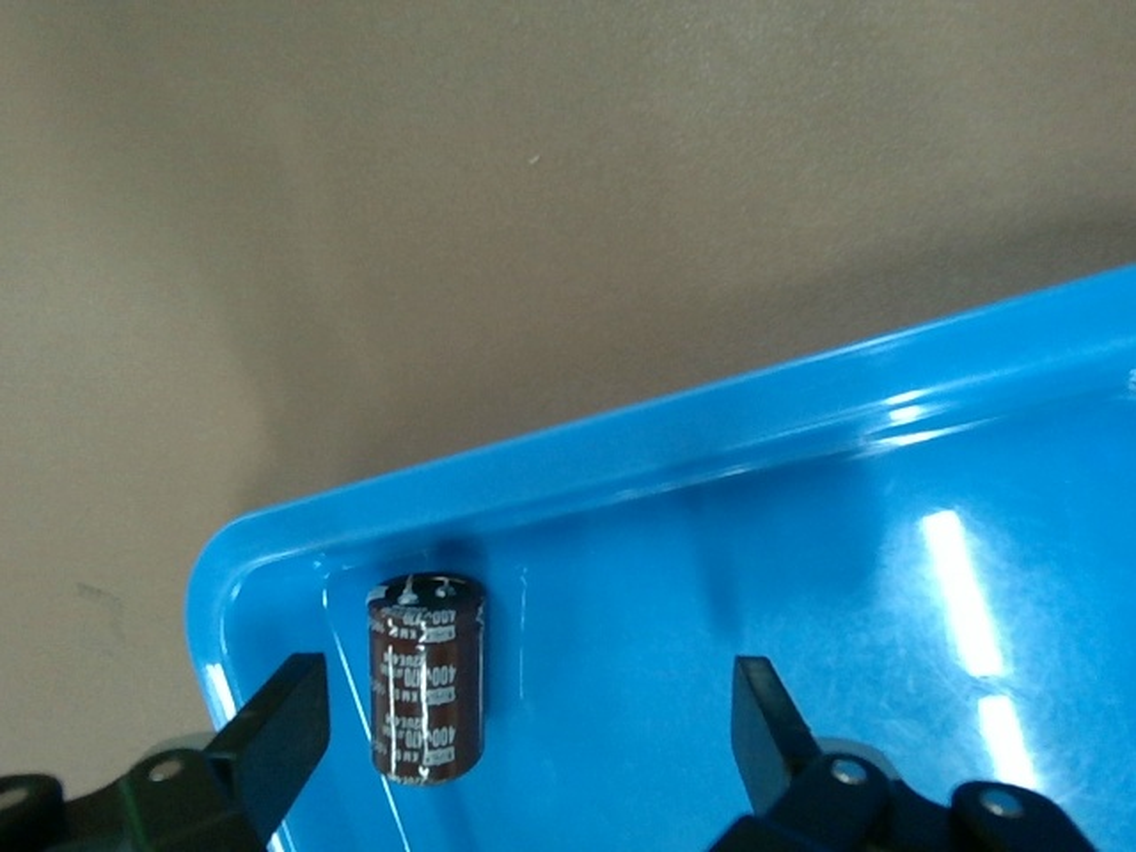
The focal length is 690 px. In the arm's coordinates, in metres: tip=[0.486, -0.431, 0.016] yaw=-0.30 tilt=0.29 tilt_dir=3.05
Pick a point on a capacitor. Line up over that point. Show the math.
Capacitor: pixel (426, 675)
Going straight down, the gripper lands at: (559, 650)
Gap right in the picture ≈ -0.024 m
Gap up in the picture ≈ 0.004 m
Picture right, in the arm's axes = (cos(yaw), sin(yaw)) = (cos(-0.30), sin(-0.30)) = (0.955, -0.296)
Picture up, in the arm's axes = (-sin(yaw), cos(yaw)) = (0.296, 0.955)
Move = gap right * picture right + gap up * picture up = -0.024 * (0.955, -0.296) + 0.004 * (0.296, 0.955) = (-0.022, 0.011) m
Goal = tip + move = (0.486, -0.431) + (-0.022, 0.011) = (0.464, -0.420) m
Distance to move = sqrt((-0.022)^2 + 0.011^2) = 0.025 m
Lined up before the move (within 0.02 m)? 0.025 >= 0.02, so no
